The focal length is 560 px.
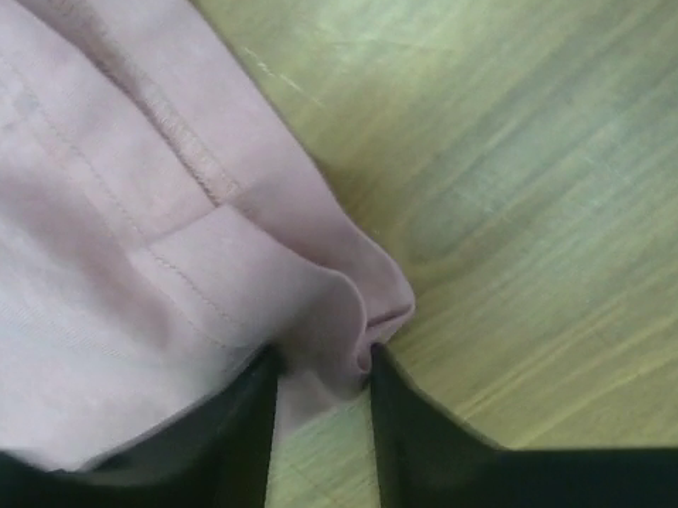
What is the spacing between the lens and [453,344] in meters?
0.148

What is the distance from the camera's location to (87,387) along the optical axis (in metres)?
0.150

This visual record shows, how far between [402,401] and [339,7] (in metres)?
0.088

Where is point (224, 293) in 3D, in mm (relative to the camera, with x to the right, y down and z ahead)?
(-28, 10, 137)

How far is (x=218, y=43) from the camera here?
0.433ft

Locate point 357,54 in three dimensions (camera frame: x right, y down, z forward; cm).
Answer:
(0.4, -4.6, 13.1)

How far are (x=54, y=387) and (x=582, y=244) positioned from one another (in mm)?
145

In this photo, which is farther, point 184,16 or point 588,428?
point 588,428

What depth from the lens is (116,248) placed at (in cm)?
13.9

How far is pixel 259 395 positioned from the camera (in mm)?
109

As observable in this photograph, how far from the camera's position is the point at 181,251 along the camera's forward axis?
0.453 feet

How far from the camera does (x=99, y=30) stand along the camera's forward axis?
13.3 centimetres

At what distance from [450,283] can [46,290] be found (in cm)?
9.9

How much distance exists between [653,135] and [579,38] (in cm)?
2.9

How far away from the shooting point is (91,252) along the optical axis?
0.136 m

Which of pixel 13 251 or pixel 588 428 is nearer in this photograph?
pixel 13 251

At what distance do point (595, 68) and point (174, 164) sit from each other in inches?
4.00

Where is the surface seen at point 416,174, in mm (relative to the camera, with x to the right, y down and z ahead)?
(19, -19, 137)

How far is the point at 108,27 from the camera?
0.435ft

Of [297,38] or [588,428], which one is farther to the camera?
[588,428]

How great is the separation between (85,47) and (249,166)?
0.047 m
